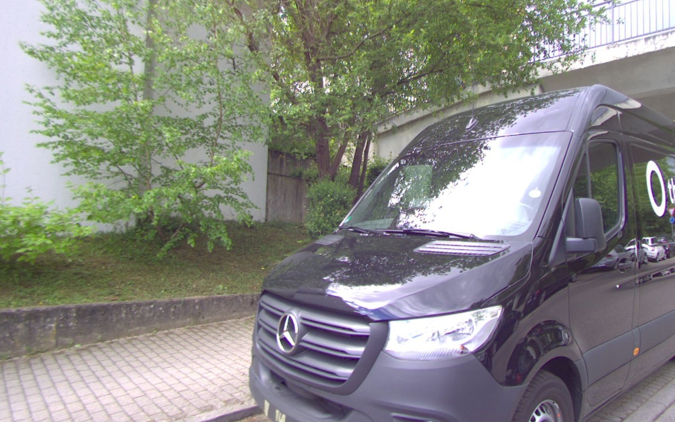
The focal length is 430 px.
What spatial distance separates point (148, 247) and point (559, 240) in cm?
672

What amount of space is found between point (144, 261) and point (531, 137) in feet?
19.3

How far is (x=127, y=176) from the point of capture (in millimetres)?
7979

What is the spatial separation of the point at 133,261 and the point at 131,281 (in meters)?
0.79

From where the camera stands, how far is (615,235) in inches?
112

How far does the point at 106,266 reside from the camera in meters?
6.24

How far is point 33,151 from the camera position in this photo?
23.6 feet

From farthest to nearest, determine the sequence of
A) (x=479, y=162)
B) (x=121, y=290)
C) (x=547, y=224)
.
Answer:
(x=121, y=290) > (x=479, y=162) > (x=547, y=224)

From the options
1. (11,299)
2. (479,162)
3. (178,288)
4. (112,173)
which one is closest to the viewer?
(479,162)

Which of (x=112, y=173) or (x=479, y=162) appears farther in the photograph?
(x=112, y=173)

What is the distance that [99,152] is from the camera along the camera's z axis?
21.7 ft

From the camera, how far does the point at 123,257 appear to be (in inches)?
263

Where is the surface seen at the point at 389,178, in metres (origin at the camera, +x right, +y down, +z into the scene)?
(0.47, -0.28, 3.75)

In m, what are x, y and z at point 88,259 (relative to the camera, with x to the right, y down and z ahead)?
(-3.57, 0.67, 6.39)

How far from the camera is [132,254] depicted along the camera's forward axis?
6849 mm

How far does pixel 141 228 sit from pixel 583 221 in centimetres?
774

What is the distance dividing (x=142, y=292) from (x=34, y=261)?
5.08 feet

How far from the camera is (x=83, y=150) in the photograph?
247 inches

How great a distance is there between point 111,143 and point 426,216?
545cm

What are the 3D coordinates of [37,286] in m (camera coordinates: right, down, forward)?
(-3.52, 0.86, 5.25)

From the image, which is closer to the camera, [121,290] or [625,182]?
[625,182]

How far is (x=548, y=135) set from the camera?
2857mm

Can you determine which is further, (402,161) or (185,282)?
(185,282)
